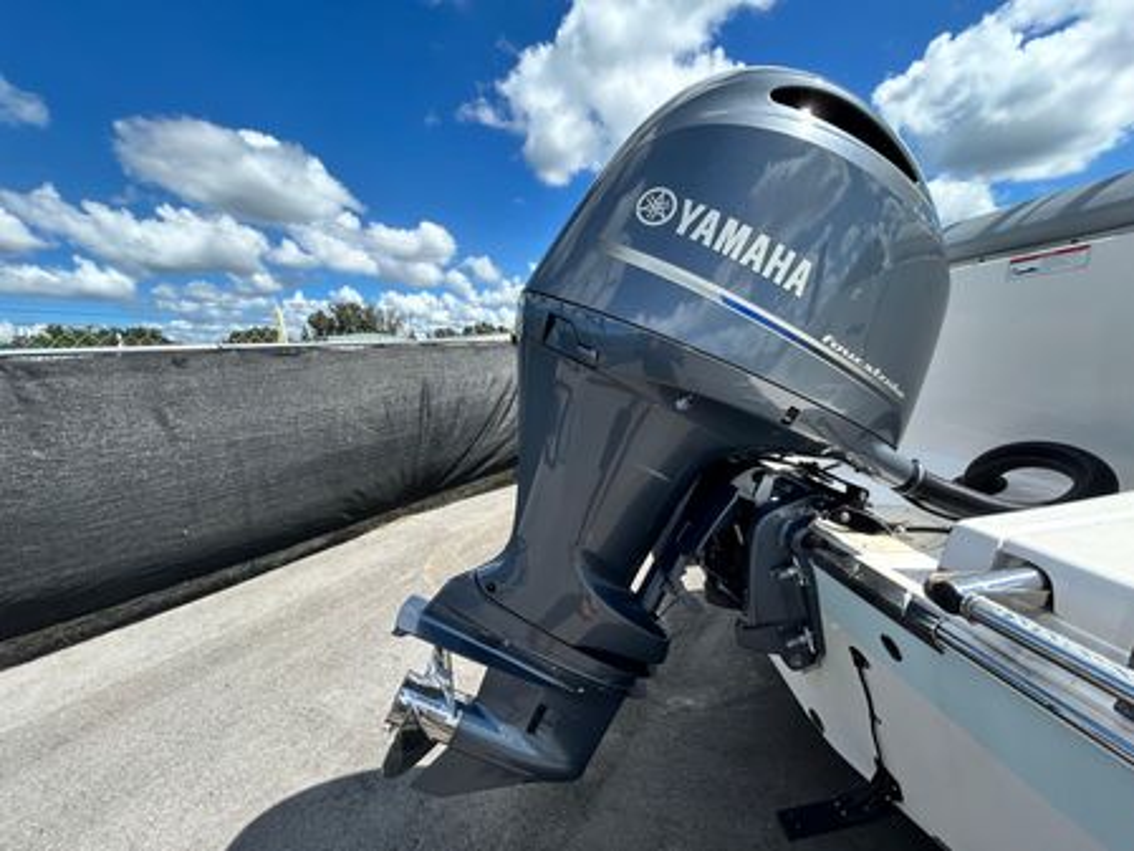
**Question:** What's the as-the-crow-flies distance from the yamaha outboard motor seen at (678, 407) to the point at (700, 435)?
A: 0.07 m B: 0.05 m
**Answer:** A

**Question:** Work out how far the point at (710, 248) is from the camera's viewpoint.
A: 2.53 m B: 1.44 m
**Answer:** B

**Question:** Is the separation between the yamaha outboard motor seen at (678, 407) and the camera under 0.6 m?
A: Yes B: No
**Answer:** B

**Question:** What depth does the camera see the point at (700, 435) at?
A: 1.42 m B: 1.01 m
**Answer:** A

